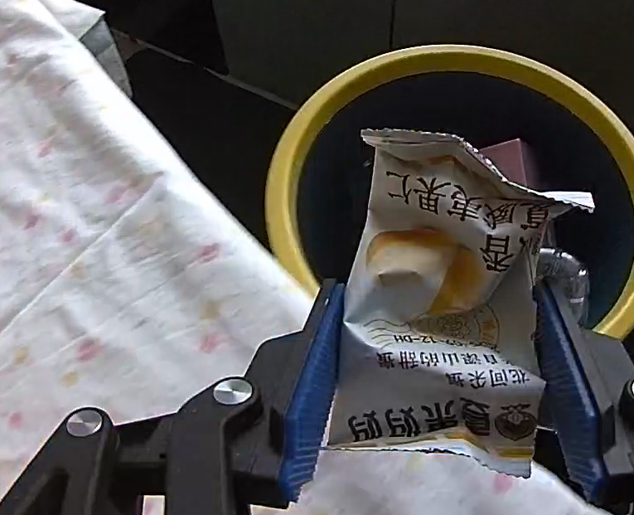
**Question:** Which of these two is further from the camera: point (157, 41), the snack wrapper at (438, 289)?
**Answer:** Point (157, 41).

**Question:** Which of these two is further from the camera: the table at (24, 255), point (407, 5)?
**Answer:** Point (407, 5).

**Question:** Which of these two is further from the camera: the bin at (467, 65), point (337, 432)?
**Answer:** The bin at (467, 65).

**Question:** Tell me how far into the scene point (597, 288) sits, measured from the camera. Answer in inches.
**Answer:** 11 in.

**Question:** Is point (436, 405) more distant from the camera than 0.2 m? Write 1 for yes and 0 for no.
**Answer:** 0

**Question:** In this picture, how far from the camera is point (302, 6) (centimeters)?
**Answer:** 79 cm.

